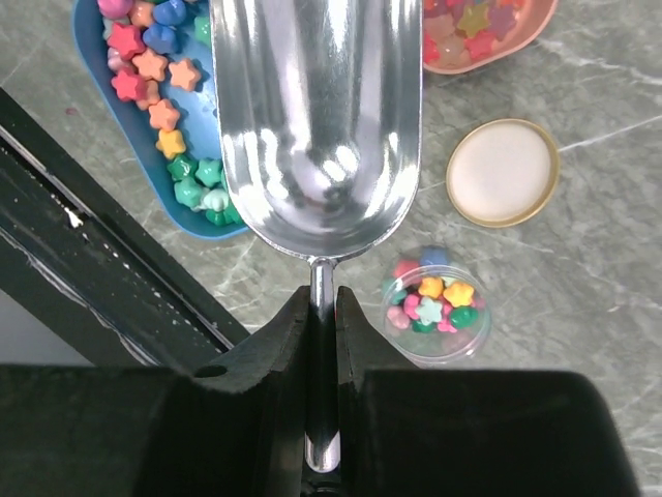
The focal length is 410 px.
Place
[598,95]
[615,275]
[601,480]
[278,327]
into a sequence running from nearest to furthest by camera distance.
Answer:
[601,480], [278,327], [598,95], [615,275]

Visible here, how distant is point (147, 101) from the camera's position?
30.8 centimetres

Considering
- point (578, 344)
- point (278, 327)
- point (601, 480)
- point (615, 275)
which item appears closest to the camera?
point (601, 480)

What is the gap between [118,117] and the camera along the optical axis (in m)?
0.289

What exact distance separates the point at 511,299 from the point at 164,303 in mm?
323

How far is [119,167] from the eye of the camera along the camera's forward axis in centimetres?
34.7

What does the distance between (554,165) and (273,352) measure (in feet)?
0.998

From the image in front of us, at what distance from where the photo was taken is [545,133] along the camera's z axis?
306 mm

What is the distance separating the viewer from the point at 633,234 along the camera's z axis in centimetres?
33.7

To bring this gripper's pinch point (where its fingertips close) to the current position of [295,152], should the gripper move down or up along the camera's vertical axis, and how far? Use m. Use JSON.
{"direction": "up", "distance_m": 0.045}

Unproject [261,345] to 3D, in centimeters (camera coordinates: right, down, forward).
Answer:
(-1.7, 2.2, 9.2)

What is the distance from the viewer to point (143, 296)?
388 millimetres

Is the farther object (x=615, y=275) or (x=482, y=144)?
(x=615, y=275)

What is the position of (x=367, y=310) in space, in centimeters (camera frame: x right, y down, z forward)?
(2.7, 5.9, 37.8)

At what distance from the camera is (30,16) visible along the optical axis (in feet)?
1.016

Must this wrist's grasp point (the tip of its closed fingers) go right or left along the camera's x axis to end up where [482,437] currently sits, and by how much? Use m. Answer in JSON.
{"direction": "right", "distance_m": 0.017}

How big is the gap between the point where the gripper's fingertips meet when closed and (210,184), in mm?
216

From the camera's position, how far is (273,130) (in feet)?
0.372

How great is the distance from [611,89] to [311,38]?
295mm

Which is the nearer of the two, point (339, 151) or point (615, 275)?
point (339, 151)

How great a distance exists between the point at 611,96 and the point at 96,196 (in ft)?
1.421

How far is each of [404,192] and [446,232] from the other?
0.783ft

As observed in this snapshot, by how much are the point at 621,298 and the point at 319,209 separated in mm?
356

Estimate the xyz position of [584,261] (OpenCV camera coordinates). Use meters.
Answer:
(0.212, 0.013, 0.348)

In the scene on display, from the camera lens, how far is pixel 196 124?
32.3cm

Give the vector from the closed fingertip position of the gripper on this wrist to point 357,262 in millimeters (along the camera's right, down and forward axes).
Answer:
(22, -4, 213)
